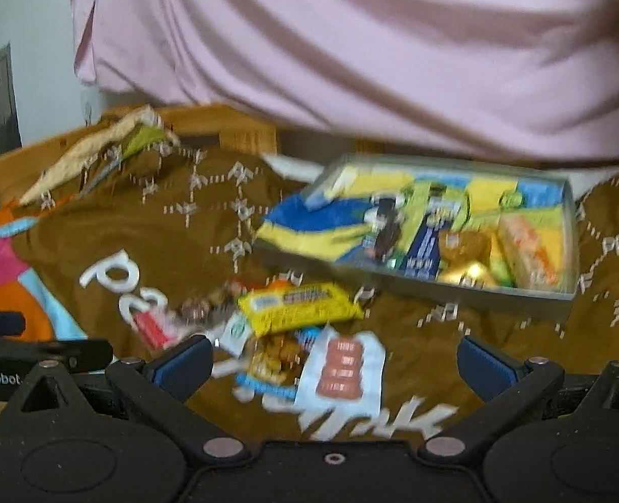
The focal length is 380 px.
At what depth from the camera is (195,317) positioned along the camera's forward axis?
35.1cm

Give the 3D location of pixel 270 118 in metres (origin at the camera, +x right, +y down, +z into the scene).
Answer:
(-0.067, -0.224, 0.611)

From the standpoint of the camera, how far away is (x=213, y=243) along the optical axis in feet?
1.584

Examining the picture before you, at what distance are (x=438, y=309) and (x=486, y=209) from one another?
0.188m

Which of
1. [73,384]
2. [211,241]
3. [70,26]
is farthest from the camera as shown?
[70,26]

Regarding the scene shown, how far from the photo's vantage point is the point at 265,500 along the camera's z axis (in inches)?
1.79

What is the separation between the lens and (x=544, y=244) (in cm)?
37.0

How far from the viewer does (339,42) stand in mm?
508

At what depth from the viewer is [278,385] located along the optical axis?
29.0cm

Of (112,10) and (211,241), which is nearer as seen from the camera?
(211,241)

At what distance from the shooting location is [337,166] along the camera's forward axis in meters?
0.579

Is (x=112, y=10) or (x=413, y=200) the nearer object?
(x=413, y=200)

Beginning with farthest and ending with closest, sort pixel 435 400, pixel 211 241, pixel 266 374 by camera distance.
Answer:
pixel 211 241 > pixel 266 374 > pixel 435 400

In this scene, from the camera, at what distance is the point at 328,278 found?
1.329ft

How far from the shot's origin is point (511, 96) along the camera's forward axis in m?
0.468

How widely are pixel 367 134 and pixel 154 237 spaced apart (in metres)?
0.346

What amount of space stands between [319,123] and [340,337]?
1.219ft

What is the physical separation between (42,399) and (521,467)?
98mm

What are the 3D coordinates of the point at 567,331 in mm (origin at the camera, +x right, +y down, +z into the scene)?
(228, 72, 276)

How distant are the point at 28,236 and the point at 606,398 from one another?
548 mm

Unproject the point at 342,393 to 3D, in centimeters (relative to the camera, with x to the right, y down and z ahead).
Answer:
(2.4, 11.1, 28.1)

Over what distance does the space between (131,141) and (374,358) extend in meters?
0.501

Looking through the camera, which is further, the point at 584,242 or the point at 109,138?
the point at 109,138
